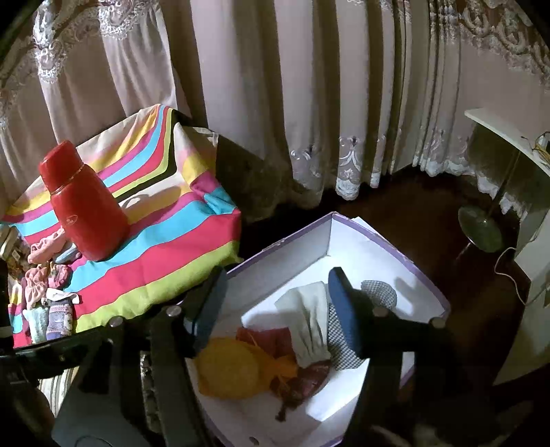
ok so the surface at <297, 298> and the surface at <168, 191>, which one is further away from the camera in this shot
Farther: the surface at <168, 191>

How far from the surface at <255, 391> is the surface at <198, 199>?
I get 0.341 m.

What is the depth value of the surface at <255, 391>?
Somewhere near 0.207 m.

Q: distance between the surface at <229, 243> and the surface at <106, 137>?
Estimated: 0.628 m.

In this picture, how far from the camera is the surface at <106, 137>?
The camera is 0.510 m from the surface at <106, 137>.

